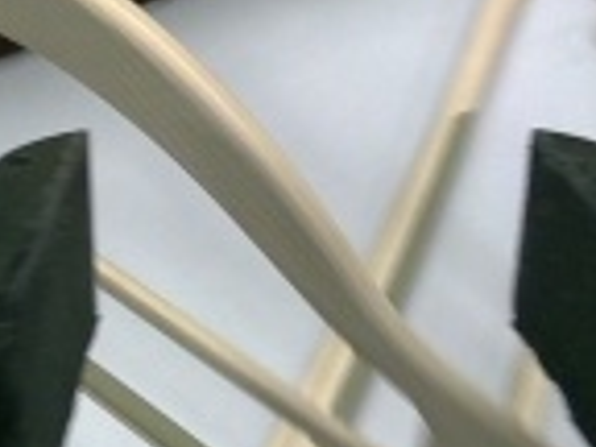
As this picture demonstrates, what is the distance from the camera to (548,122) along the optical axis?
0.35m

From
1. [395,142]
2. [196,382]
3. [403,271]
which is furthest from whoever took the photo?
[395,142]

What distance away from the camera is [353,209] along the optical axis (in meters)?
0.33

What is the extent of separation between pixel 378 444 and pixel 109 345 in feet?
0.30

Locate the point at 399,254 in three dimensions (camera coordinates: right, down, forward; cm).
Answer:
(3.3, 1.0, 30.8)

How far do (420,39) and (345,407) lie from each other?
0.610 ft

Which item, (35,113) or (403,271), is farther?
(35,113)

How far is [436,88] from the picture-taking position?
0.37m

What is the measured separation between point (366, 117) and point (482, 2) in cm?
9.4

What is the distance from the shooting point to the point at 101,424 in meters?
0.27

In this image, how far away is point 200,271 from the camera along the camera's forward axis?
1.024 ft

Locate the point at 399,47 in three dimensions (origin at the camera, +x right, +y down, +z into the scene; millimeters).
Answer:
(44, -77, 391)

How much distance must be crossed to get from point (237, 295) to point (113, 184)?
7.4cm

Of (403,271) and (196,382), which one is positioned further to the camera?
(403,271)

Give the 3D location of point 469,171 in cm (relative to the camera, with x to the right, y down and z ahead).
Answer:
(6.3, -2.0, 34.0)

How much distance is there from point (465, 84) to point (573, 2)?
0.09 meters

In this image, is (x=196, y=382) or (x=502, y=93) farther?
(x=502, y=93)

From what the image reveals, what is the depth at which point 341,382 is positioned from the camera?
276 millimetres

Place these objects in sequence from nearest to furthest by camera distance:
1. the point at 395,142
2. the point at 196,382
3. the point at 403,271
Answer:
1. the point at 196,382
2. the point at 403,271
3. the point at 395,142

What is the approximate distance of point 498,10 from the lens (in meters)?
0.39

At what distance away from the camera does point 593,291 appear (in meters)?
0.09

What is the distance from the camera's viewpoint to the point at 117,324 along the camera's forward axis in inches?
11.75

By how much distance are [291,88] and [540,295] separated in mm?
281
